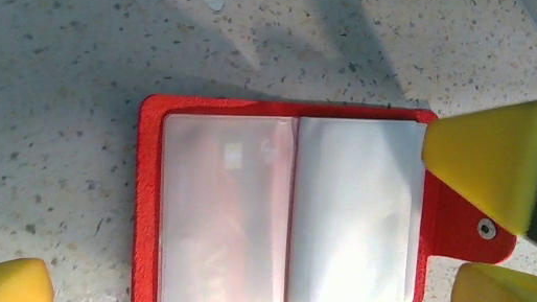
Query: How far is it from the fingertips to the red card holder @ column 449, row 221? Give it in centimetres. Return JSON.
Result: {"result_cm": 15.3}
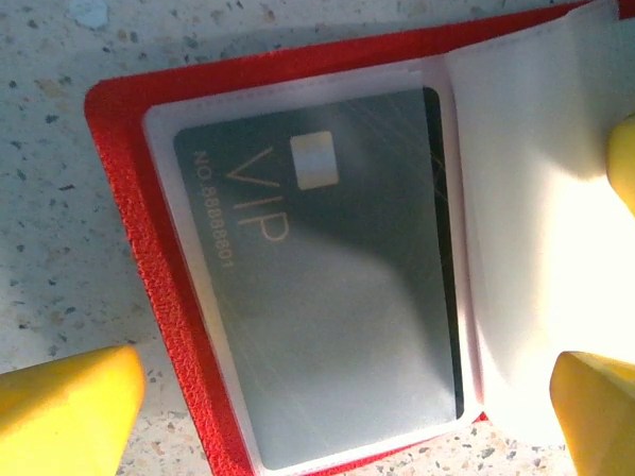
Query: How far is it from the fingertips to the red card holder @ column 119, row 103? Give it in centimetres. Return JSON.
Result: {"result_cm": 7.3}
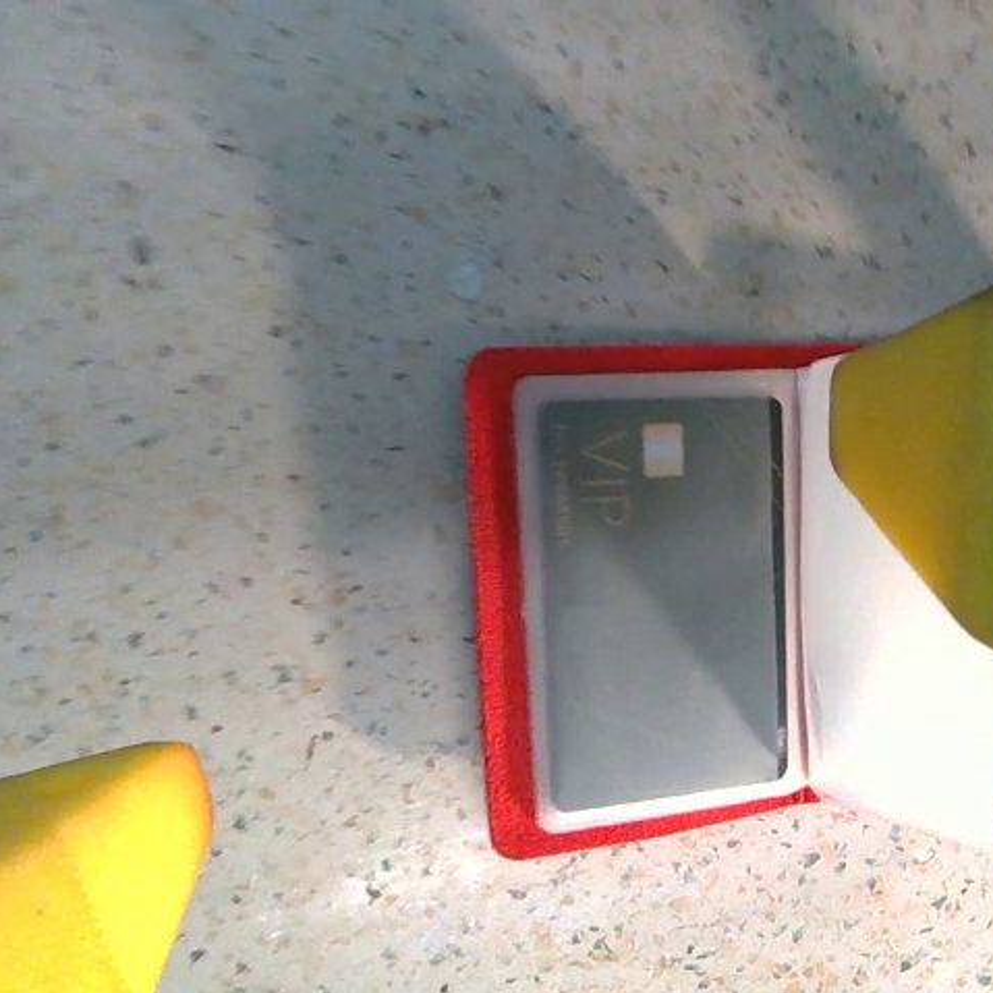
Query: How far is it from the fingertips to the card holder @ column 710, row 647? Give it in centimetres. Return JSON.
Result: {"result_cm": 8.4}
